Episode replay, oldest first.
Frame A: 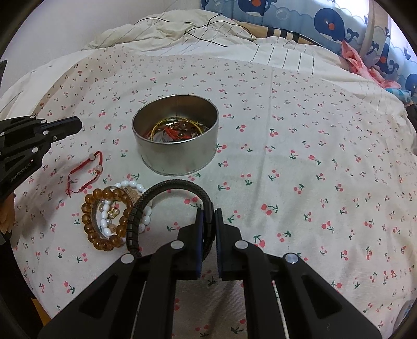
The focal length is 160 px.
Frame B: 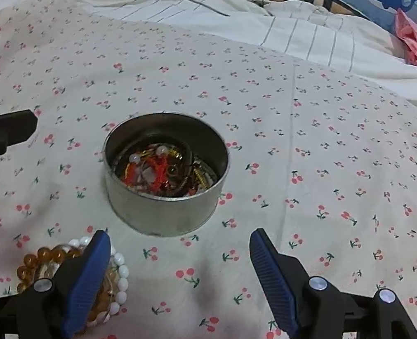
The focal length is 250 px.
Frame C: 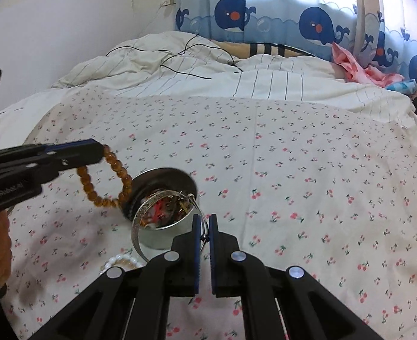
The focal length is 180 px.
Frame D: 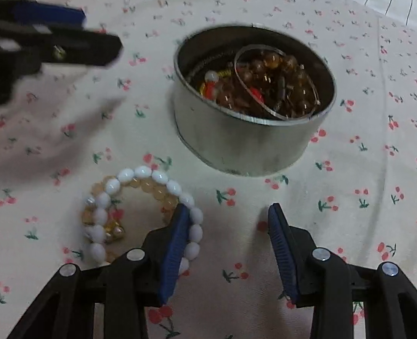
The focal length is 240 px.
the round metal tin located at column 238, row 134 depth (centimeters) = 11.0
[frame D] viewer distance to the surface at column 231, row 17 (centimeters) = 22.3
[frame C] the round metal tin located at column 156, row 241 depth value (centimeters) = 19.3
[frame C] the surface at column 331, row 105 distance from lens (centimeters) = 46.2
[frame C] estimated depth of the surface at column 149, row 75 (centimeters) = 73.1
